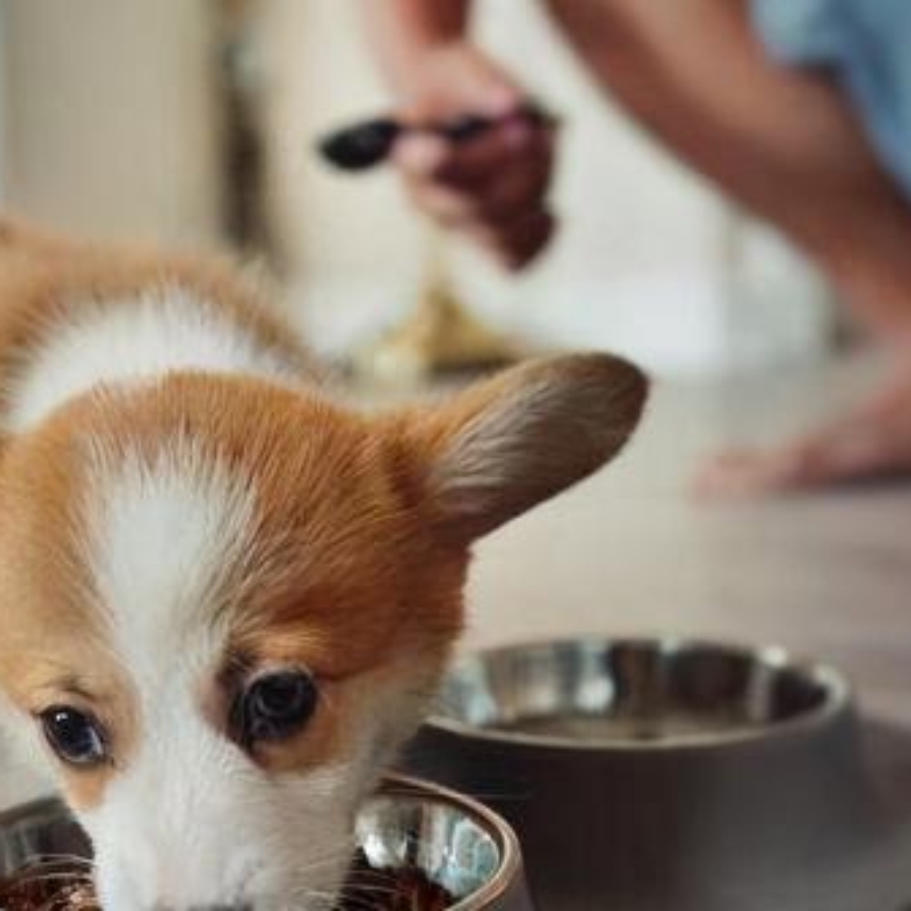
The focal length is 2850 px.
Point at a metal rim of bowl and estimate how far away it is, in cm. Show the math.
Location: (671, 646)
Endpoints: (432, 711), (849, 684)
Size in the image = √((849 − 432)² + (711 − 684)²) = 418 px
Physical size ≈ 12.5 cm
Depth = focal length × physical size ÷ size in the image = 2850 × 12.5 ÷ 418 = 85.2 cm
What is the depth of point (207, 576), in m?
0.646
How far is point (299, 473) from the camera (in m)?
0.672
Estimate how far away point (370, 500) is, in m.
0.681
